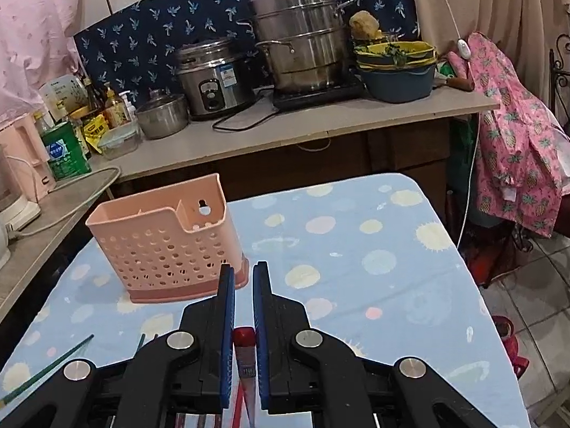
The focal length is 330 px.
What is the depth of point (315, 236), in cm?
48.9
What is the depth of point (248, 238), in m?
0.534
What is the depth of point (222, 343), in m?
0.075
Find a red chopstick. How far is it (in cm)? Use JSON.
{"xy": [237, 408], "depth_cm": 27.8}
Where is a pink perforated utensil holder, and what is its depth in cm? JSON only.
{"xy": [166, 240], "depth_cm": 40.7}
